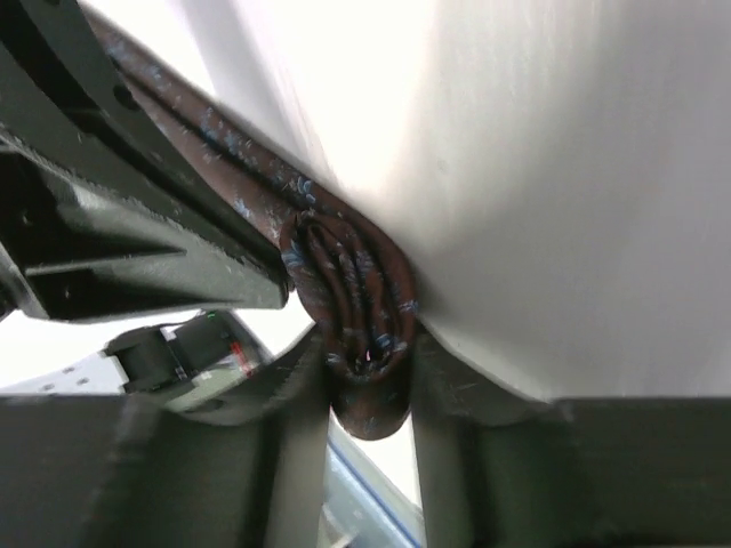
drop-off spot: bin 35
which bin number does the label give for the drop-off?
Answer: the label says bin 35.
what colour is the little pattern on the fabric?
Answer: the little pattern is light blue.
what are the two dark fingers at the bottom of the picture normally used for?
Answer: gripping and holding things
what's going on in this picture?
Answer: a folded, looped piece of dark brown patterned fabric sits between two dark gripper fingers over a white surface, with black mechanical parts on the left.
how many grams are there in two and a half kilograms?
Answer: there are 2500 grams in two and a half kilograms.
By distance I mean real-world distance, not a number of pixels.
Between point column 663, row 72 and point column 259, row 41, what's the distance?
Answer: About 13.9 cm
